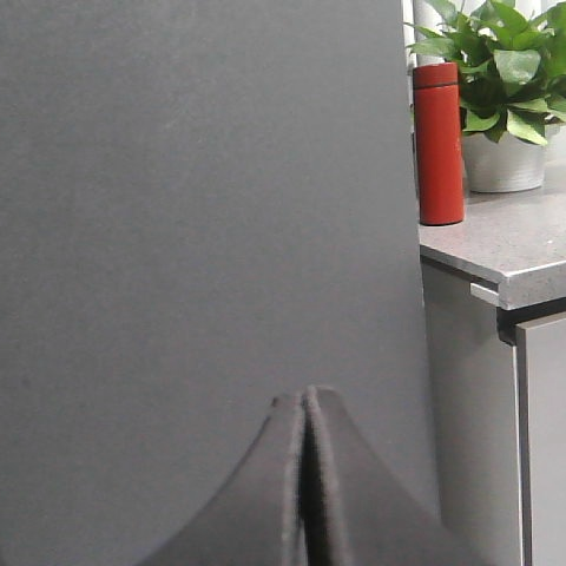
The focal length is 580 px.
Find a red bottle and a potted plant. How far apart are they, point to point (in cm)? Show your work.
Red bottle: pixel (438, 142), depth ≈ 92.5 cm
Potted plant: pixel (508, 71), depth ≈ 107.3 cm
Gap in the image plane ≈ 23.0 cm
Depth gap = 107.3 − 92.5 = 14.8 cm
Total distance = √(gap in the image plane² + depth gap²) = √(23.0² + 14.8²) = 27.4 cm
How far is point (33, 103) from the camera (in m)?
0.430
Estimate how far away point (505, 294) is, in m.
0.694
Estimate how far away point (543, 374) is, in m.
0.720
